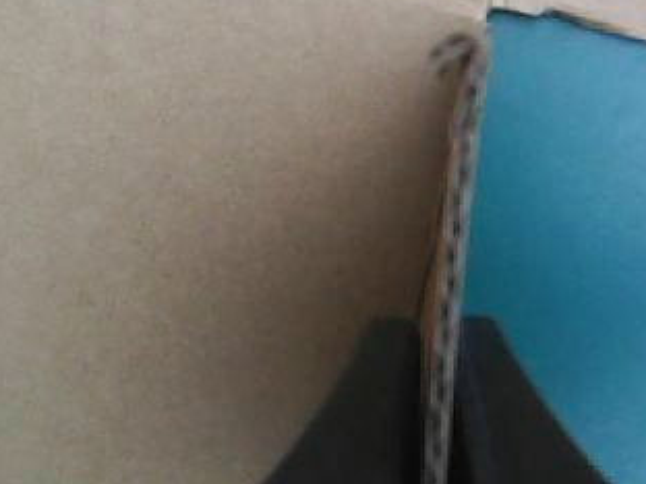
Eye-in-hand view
Q: Depth-wise, which is further back, the point at (249,228) or the point at (452,360)?
A: point at (249,228)
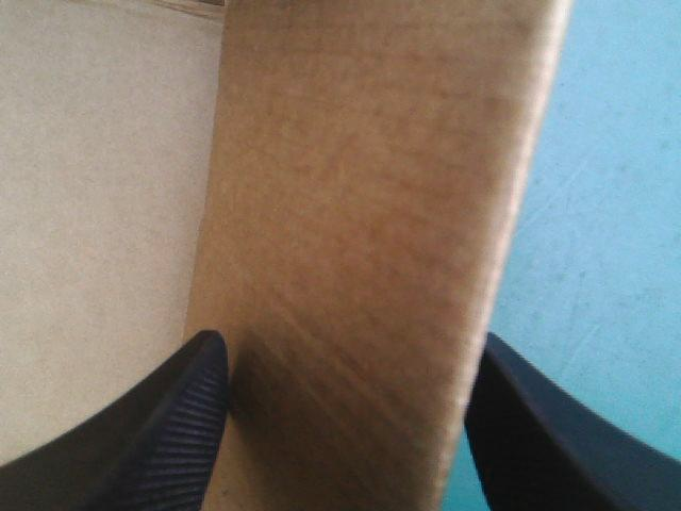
Q: Depth-wise, which is further back, the point at (170,283) or the point at (262,422)?
A: point at (170,283)
